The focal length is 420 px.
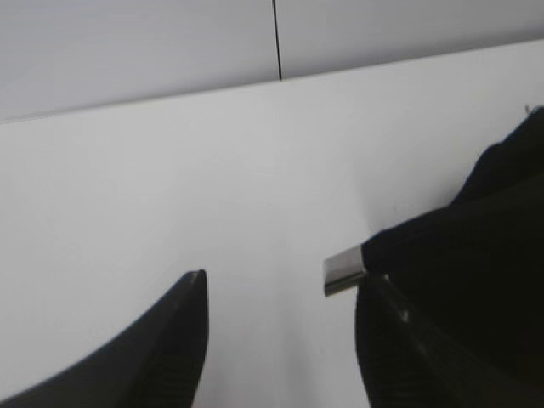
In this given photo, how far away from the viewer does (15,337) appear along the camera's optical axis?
29.9cm

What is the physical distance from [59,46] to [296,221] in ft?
0.976

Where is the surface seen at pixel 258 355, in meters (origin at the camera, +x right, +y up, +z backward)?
(-0.009, -0.111, -0.282)

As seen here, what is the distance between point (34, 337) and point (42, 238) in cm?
8.2

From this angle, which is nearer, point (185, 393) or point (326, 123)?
point (185, 393)

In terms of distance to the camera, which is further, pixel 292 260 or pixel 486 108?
pixel 486 108

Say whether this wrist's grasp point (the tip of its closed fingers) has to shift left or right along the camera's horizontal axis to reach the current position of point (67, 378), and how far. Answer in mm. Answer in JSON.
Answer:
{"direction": "left", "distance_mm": 36}

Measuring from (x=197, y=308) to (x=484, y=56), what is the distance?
0.434 metres

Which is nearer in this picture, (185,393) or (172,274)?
(185,393)

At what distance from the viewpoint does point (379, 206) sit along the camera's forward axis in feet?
1.116

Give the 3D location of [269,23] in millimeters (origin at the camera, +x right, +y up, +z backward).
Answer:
(-3, 174, -438)

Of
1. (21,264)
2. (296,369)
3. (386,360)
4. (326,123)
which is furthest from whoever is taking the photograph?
(326,123)

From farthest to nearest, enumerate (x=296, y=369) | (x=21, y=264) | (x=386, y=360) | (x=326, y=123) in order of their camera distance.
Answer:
(x=326, y=123), (x=21, y=264), (x=296, y=369), (x=386, y=360)

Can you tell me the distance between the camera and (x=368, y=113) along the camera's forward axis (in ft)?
1.309

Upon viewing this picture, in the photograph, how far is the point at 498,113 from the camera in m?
0.385

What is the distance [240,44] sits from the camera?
45.2 cm

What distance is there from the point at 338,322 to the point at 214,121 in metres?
0.220

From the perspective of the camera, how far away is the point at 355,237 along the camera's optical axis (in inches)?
12.86

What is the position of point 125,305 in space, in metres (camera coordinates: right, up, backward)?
(-0.107, -0.084, -0.307)

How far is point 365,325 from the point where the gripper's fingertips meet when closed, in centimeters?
2.6

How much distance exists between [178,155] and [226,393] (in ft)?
0.679

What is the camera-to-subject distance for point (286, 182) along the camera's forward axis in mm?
360

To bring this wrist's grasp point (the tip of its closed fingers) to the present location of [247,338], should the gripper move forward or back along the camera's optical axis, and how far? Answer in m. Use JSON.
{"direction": "forward", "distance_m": 0.168}

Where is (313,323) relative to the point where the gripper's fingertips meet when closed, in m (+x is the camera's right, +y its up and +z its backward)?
(0.026, -0.061, -0.171)

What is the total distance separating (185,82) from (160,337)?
0.415 meters

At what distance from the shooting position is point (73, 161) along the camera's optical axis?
39.0cm

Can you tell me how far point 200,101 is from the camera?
0.424m
